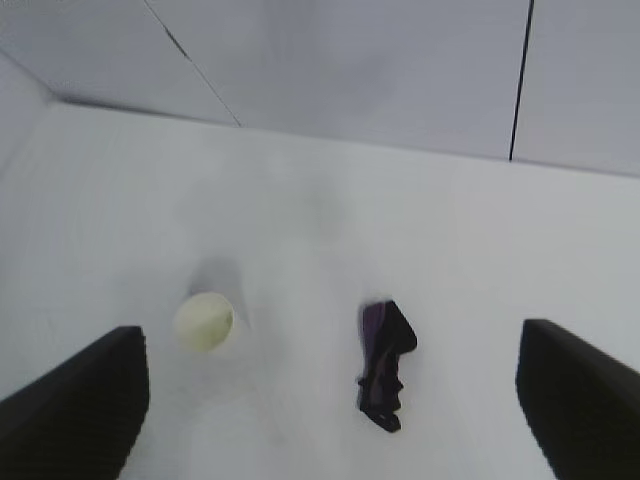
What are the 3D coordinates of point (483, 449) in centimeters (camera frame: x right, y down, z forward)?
(16.4, 22.6, 53.0)

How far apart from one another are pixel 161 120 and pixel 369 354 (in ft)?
1.771

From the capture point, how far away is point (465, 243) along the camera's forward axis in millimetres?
645

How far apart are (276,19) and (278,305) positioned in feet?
1.112

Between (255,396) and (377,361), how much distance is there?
0.492ft

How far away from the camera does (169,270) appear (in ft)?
2.352

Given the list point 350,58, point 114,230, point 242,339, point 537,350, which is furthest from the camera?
point 114,230

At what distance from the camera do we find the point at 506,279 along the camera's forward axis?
0.612 meters

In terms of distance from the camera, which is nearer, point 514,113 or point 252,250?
point 514,113

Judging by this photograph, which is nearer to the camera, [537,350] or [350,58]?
[537,350]

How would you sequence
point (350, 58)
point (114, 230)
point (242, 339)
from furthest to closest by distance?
1. point (114, 230)
2. point (242, 339)
3. point (350, 58)

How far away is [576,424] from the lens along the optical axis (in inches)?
3.86

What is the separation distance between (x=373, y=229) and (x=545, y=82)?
281 mm

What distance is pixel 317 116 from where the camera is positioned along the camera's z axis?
673mm

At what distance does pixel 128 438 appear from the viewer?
11.1 cm

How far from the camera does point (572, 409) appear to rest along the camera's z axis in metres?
0.099

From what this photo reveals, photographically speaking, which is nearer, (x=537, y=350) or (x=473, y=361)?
(x=537, y=350)

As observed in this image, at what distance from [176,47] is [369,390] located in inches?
18.20

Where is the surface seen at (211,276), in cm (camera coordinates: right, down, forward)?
(-15.2, 6.5, 69.9)

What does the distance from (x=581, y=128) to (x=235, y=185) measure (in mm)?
463

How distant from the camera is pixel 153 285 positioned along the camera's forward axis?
2.331 ft

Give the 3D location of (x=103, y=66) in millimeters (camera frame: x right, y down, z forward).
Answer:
(-311, -230, 732)

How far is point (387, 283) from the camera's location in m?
0.640
